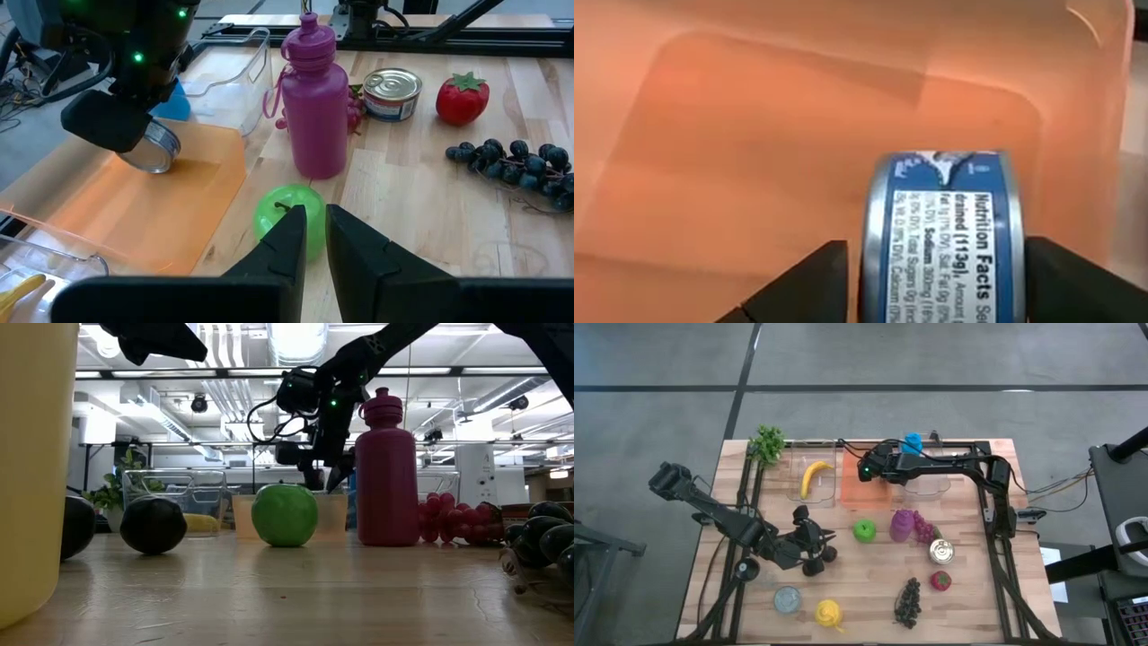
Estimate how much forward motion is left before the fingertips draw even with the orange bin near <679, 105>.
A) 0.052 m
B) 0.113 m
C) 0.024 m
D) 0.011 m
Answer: B
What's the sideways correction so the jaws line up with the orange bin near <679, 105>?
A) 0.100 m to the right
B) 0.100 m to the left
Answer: B
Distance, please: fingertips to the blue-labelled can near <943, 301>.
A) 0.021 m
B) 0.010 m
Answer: B
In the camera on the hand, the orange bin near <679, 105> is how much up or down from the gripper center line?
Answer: 0.009 m up.
